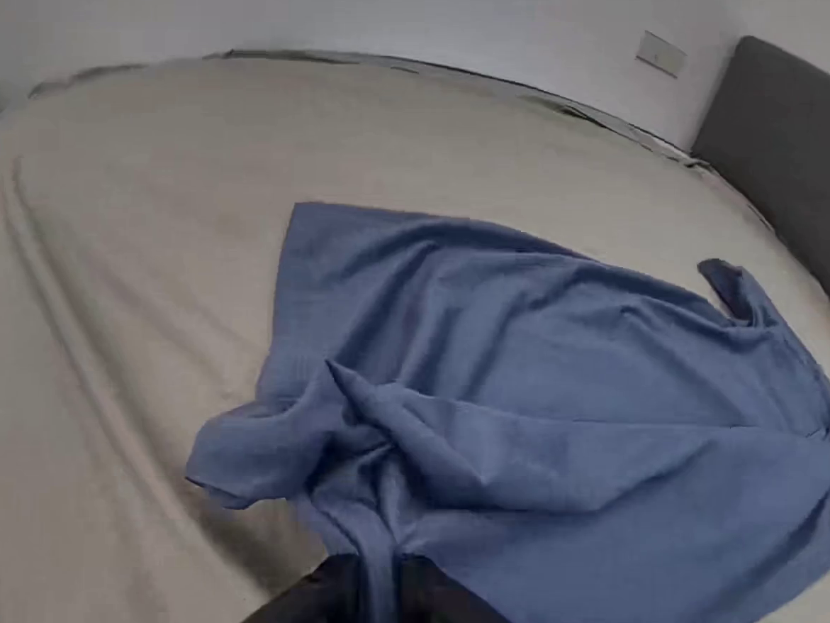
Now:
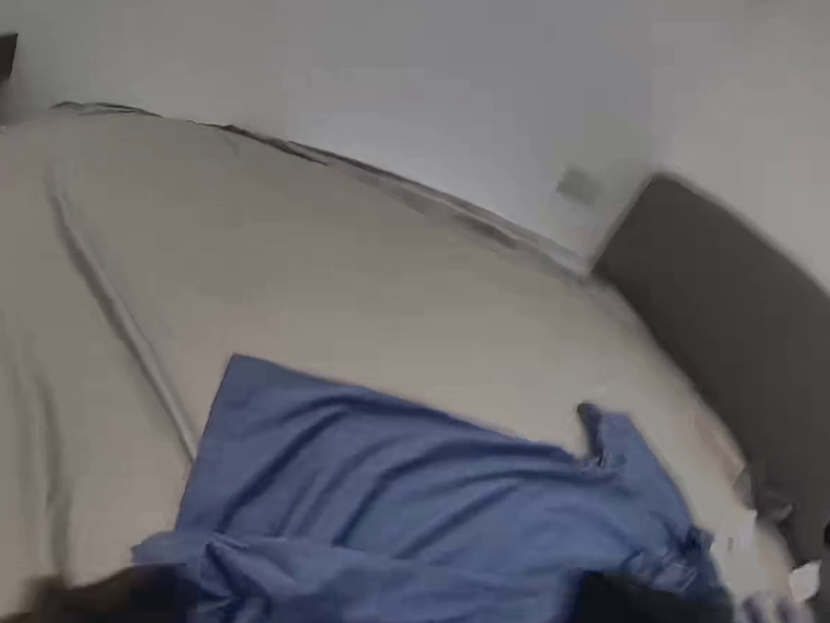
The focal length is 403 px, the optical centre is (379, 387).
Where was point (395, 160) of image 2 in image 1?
[439, 48]
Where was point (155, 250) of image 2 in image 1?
[129, 204]
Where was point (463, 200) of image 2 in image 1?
[529, 85]
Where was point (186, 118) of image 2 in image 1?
[178, 57]
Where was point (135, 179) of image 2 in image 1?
[111, 128]
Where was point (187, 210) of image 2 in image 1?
[178, 142]
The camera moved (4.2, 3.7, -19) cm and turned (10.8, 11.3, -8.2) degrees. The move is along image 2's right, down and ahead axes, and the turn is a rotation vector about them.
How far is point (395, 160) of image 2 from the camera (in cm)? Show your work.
Match in image 1: (439, 48)
Lens distortion: too large to triangulate
Estimated depth ≈ 112.9 cm
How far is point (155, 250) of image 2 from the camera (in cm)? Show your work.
Match in image 1: (129, 204)
Lens distortion: too large to triangulate
Estimated depth ≈ 46.0 cm
